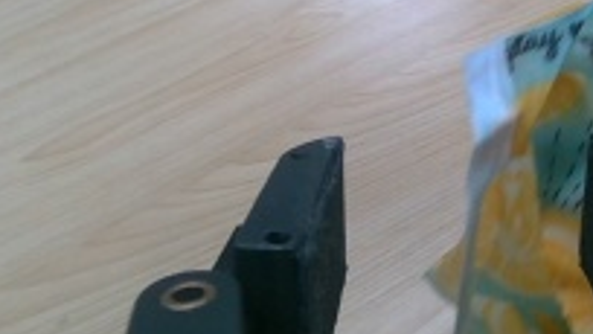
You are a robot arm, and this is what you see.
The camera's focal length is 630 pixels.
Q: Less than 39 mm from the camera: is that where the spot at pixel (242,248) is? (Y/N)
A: N
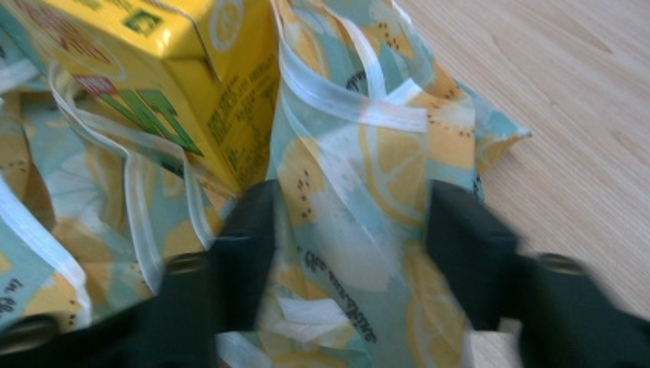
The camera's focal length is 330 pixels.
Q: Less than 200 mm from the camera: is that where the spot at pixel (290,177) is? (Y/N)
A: Y
